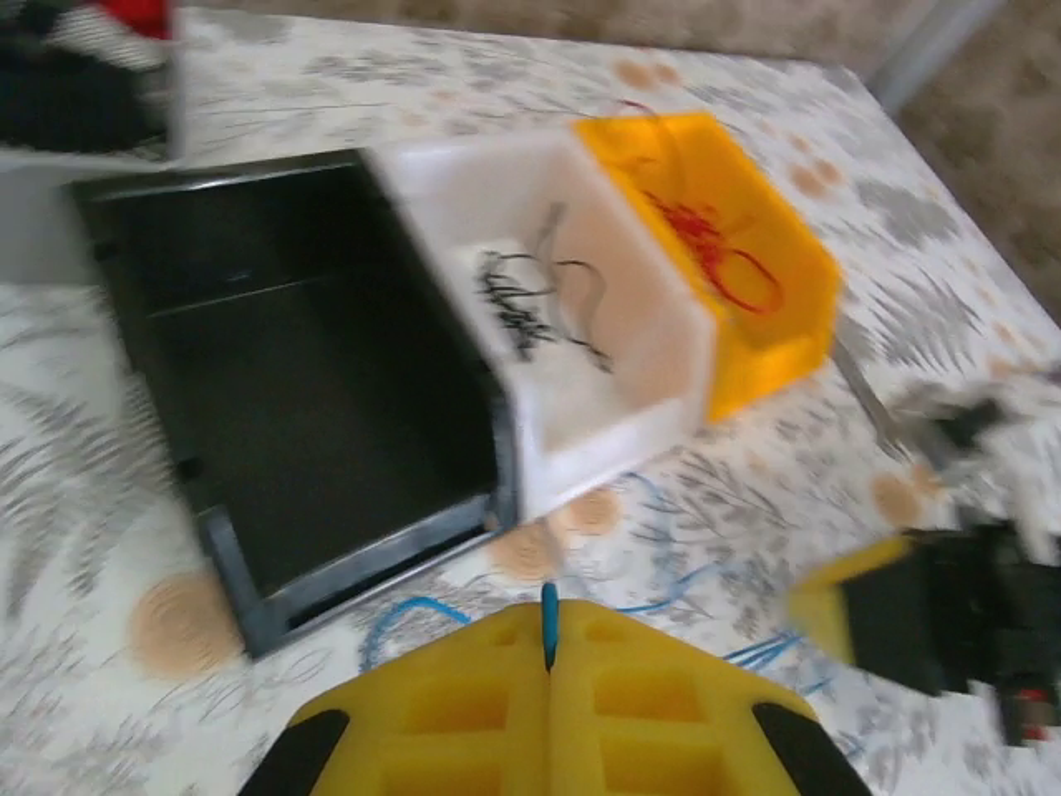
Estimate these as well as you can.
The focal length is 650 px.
**The white bin at column 473, row 194: how long? Use m. Just the number.**
0.18

**Please compare the yellow bin at column 768, row 277 and the white bin at column 473, row 194 and say which is nearer to the camera.**
white bin

